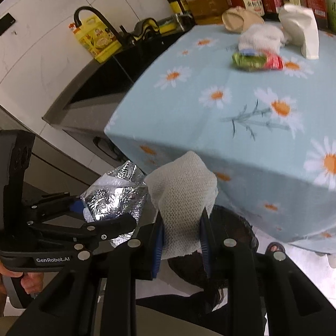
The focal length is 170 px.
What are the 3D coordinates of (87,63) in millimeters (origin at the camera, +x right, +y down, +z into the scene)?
(-371, -467, 563)

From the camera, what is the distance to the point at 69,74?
0.525 m

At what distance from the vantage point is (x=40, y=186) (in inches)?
22.72

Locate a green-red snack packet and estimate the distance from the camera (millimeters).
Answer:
(255, 61), 150 millimeters

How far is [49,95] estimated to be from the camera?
49.5cm

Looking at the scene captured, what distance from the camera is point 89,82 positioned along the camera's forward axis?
1.784ft

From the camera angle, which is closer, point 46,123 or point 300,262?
point 46,123

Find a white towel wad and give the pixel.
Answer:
[260,38]

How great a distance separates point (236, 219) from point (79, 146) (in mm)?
700

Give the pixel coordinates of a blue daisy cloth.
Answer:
(263, 106)

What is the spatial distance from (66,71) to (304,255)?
1.478 m

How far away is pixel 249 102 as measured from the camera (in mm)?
149

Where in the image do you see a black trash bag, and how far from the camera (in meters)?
[233,230], 0.452 meters

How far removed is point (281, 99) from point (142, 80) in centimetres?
23.5

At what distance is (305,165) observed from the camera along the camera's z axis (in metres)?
0.098

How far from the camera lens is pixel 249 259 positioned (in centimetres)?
6.0

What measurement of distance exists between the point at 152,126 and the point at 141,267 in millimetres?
164

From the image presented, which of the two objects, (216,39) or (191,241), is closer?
(191,241)

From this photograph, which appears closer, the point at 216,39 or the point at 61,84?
the point at 216,39

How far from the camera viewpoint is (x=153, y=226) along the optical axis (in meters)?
0.096

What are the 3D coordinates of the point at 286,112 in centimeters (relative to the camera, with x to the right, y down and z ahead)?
(11.5, -5.7, 12.4)

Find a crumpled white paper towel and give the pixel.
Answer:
(182, 187)

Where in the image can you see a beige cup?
(238, 18)
